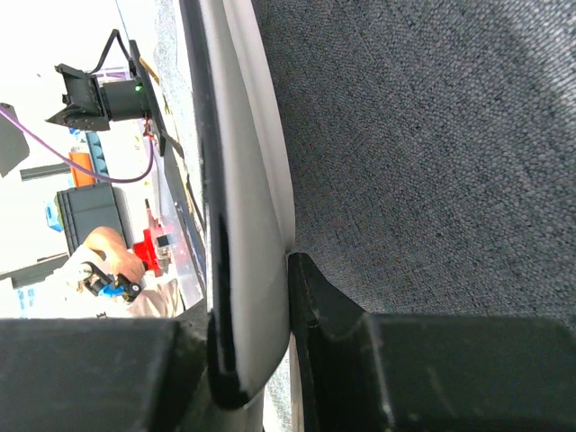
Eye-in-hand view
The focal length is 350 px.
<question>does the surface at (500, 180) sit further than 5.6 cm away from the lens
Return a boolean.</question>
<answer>True</answer>
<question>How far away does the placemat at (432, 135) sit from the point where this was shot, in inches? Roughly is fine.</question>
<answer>Roughly 4 in.</answer>
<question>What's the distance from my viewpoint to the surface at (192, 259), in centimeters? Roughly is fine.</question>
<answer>About 61 cm from the camera.</answer>
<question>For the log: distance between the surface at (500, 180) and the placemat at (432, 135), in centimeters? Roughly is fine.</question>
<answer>It's about 2 cm.</answer>
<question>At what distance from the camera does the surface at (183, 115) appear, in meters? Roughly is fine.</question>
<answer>The camera is 0.39 m from the surface at (183, 115).</answer>
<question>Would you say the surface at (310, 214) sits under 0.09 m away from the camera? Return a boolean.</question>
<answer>False</answer>
